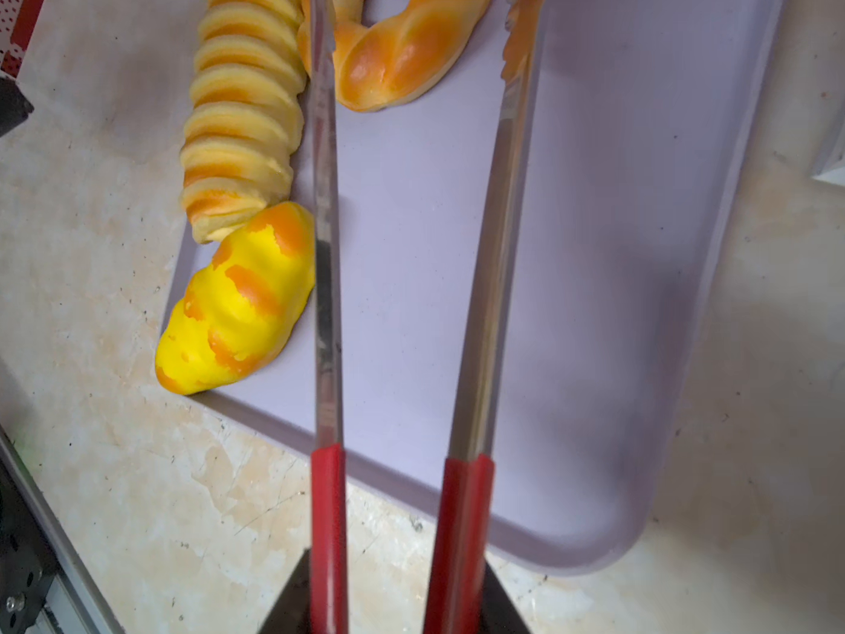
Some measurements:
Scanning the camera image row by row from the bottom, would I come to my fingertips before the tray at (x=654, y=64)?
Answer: yes
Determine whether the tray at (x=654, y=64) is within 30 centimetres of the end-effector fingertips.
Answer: yes
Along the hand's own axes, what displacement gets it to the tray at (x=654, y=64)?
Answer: right: 10.4 centimetres, then up: 10.9 centimetres, then forward: 12.3 centimetres
